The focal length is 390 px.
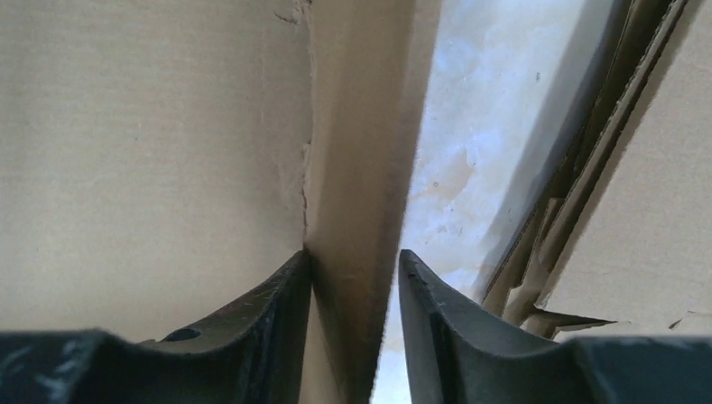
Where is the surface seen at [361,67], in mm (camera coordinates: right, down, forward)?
(1, -35, 101)

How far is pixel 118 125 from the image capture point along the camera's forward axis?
0.400ft

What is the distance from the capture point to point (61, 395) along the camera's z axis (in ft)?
0.099

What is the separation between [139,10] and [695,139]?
169 mm

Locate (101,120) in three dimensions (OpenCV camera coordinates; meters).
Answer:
(-0.078, -0.025, 0.120)

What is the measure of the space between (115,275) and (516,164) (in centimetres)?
15.7

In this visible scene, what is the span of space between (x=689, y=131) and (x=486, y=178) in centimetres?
6.4

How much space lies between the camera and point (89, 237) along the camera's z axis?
13.6 centimetres

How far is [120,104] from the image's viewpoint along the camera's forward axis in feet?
0.391

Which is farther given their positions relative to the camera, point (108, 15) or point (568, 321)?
point (568, 321)

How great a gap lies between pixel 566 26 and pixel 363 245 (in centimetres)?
10.3

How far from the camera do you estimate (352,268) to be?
110 millimetres

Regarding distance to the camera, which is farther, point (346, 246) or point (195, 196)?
point (195, 196)

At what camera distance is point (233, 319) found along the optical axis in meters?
0.083

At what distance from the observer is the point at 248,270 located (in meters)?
0.152

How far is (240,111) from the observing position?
12.6cm

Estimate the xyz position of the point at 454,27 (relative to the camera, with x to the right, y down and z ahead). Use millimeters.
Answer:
(32, -56, 125)

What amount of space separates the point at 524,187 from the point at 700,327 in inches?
4.37

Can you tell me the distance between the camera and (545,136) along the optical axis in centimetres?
14.8

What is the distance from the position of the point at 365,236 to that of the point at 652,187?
0.096 m

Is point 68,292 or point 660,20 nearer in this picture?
point 660,20
